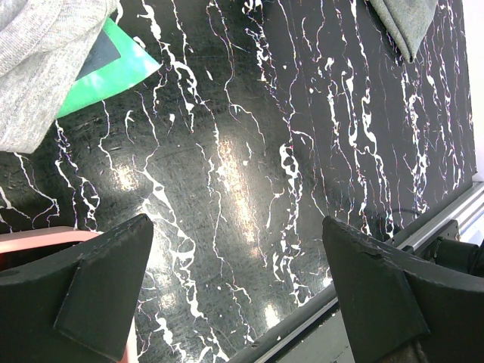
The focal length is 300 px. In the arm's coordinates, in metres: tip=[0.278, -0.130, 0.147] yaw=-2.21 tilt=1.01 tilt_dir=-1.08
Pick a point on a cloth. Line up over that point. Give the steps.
Cloth: at (48, 35)
Where the gripper would land: (154, 205)
Gap right in the image ≈ -0.082 m
Gap up in the image ≈ 0.104 m
Image right, in the arm's axes = (cos(yaw), sin(yaw)) = (cos(-2.21), sin(-2.21)) = (-0.597, -0.803)
Image up, in the arm's axes = (-sin(yaw), cos(yaw)) = (0.803, -0.597)
Move = gap right * image right + gap up * image up = -0.082 * (-0.597, -0.803) + 0.104 * (0.803, -0.597) = (0.132, 0.004) m
Goal = tip + move = (0.278, -0.130) + (0.132, 0.004) = (0.410, -0.126) m
Distance to move = sqrt(0.132^2 + 0.004^2) = 0.132 m
Lined up before moving (within 0.02 m)? 0.132 >= 0.02, so no
